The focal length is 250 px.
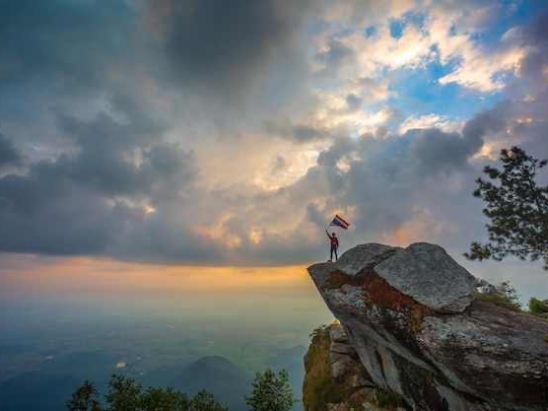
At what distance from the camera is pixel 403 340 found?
15506 millimetres

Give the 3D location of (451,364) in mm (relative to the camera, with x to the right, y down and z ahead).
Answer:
(9369, 8371, 13290)

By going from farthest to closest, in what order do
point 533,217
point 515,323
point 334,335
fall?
1. point 334,335
2. point 533,217
3. point 515,323

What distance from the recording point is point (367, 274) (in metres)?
19.3

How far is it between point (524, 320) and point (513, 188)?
41.5ft

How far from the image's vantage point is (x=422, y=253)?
1779 centimetres

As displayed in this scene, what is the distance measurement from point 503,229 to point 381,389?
56.1 ft

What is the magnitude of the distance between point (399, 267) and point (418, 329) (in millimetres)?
4233

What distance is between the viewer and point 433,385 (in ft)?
51.6

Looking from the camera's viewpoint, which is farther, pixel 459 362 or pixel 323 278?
pixel 323 278

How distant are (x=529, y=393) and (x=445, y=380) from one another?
375cm

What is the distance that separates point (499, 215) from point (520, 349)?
13.7m

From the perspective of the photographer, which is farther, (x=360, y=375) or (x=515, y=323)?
(x=360, y=375)

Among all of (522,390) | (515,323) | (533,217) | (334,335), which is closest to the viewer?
(522,390)

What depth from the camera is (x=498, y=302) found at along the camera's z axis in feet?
56.8

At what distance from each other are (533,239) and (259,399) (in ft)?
92.1

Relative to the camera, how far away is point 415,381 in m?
16.8

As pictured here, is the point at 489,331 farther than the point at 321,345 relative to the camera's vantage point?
No

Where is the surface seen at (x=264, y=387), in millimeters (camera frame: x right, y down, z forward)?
(-877, 18234, 24952)

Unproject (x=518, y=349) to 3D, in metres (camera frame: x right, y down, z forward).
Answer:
(12.26, 7.23, 12.69)

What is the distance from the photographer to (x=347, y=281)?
1991 centimetres

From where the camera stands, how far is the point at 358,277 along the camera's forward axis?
19527mm

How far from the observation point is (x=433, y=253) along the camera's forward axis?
1767 cm
